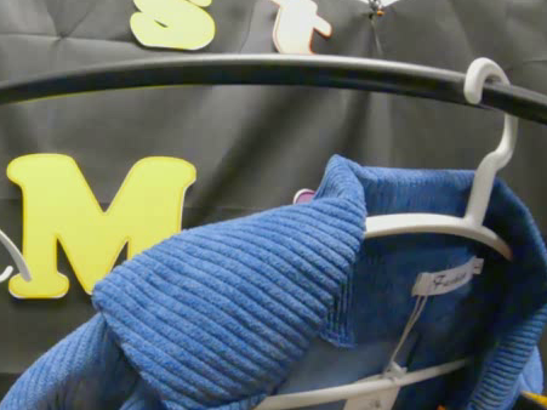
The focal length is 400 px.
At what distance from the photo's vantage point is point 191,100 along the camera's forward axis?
693mm

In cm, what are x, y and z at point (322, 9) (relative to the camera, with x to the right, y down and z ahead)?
(18.0, -56.6, 89.2)

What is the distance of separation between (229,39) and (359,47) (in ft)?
1.26

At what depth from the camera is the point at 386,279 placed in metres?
0.15

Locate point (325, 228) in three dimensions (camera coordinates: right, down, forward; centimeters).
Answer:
(1.5, 0.7, 11.0)

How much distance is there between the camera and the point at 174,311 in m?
0.09

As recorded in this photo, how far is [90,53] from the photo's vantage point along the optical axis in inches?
23.44

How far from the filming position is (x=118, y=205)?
0.60 metres

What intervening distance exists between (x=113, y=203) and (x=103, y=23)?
1.298ft

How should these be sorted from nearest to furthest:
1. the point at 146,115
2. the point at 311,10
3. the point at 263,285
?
the point at 263,285, the point at 146,115, the point at 311,10

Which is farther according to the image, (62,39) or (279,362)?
(62,39)

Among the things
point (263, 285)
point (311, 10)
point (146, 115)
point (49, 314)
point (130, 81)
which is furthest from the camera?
point (311, 10)

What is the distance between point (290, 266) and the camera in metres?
0.10

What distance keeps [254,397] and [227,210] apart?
630 mm

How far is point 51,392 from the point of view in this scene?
8.8cm

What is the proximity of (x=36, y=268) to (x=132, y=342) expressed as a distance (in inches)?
21.75

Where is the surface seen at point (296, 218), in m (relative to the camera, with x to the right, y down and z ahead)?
(0.007, 0.004, 0.113)

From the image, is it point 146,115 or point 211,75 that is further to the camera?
point 146,115

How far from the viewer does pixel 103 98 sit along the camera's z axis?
603mm

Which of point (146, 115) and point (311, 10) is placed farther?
point (311, 10)

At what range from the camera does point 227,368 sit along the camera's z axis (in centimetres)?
9.0

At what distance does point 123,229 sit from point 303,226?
558 mm

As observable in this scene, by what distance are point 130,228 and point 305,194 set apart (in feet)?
1.24
